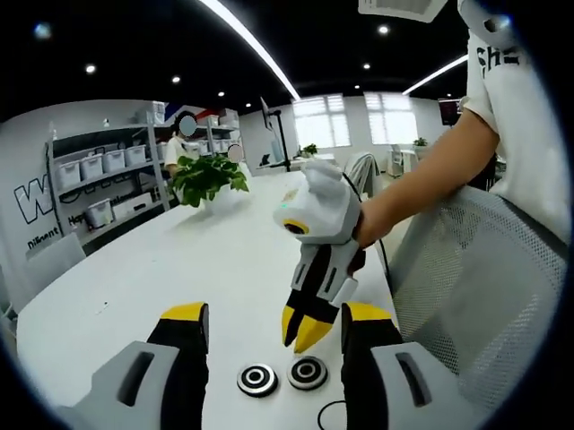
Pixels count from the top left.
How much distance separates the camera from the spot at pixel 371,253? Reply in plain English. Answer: That's 37.0 cm.
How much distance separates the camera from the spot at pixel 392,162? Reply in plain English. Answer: That's 446.7 cm.
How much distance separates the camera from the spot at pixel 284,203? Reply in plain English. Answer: That's 18.1 cm.
